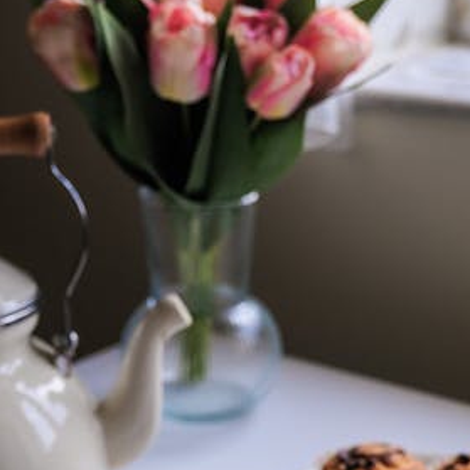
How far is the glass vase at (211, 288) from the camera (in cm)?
118.4
